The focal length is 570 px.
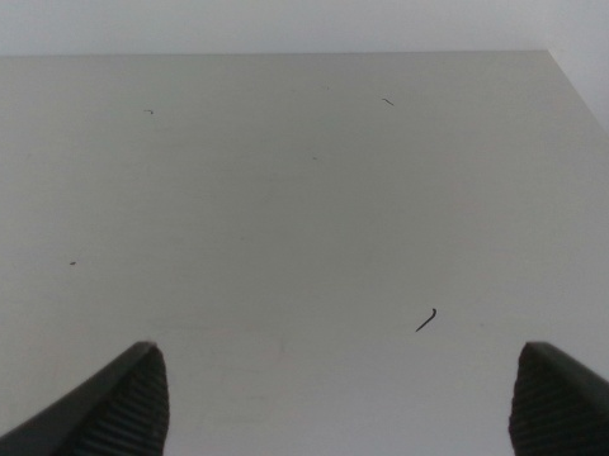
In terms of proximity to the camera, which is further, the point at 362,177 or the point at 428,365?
the point at 362,177

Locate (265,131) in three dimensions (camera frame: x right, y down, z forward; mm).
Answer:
(-32, -81, 479)

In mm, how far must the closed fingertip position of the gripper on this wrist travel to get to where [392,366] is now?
167

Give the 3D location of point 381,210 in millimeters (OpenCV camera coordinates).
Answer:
(51, -11, 381)

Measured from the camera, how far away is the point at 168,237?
0.369 meters

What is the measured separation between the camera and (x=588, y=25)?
1.901 feet

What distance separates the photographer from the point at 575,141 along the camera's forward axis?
1.461ft

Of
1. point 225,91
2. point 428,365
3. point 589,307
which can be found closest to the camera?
point 428,365

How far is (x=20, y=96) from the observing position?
0.540 m

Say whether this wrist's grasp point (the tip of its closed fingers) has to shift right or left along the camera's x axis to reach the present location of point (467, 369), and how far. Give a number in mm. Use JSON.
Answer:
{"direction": "right", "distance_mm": 70}

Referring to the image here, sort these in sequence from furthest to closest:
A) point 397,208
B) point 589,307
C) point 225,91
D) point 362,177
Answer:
point 225,91 → point 362,177 → point 397,208 → point 589,307

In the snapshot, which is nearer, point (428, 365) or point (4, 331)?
point (428, 365)

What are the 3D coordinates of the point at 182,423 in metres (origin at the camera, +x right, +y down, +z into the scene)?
(-0.055, 0.088, 0.259)

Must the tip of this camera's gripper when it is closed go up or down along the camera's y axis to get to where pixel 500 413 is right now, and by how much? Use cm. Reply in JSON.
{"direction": "down", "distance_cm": 5.1}

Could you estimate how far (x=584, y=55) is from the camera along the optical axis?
59.8 cm

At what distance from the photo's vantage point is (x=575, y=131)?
1.504 feet

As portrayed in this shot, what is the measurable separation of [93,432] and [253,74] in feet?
1.722

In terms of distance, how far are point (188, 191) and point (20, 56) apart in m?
0.343

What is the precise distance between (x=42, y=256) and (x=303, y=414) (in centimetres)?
20.0

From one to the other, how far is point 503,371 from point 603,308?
0.075 meters

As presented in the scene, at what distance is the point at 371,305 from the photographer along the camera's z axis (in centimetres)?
31.2

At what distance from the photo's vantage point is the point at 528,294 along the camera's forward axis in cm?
31.4

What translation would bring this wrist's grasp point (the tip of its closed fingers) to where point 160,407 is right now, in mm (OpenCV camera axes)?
(-36, 3, -8)

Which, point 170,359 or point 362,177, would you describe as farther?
point 362,177

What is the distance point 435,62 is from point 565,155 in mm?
200

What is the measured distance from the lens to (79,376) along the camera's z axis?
282 mm

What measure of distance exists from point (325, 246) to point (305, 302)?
0.165ft
